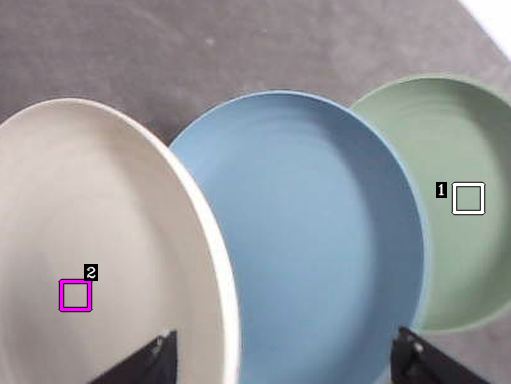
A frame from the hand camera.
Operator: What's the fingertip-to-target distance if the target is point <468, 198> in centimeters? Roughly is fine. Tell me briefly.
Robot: approx 35 centimetres
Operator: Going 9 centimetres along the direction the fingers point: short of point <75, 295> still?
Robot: Yes.
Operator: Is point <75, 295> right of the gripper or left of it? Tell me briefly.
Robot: Left, no doubt.
